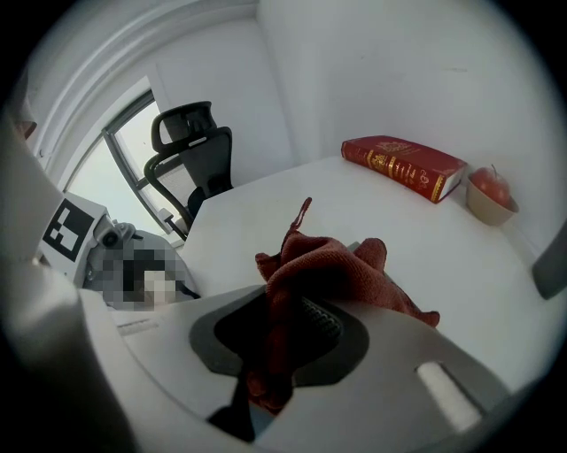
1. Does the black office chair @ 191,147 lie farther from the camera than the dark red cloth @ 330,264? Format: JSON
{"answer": true}
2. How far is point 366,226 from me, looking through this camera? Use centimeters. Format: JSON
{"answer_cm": 16.1}
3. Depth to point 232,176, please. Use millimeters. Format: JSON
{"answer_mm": 1270}
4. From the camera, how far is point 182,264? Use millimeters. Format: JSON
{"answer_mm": 132}
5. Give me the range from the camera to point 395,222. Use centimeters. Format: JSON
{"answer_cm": 15.1}
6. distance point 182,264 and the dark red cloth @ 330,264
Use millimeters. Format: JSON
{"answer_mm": 160}
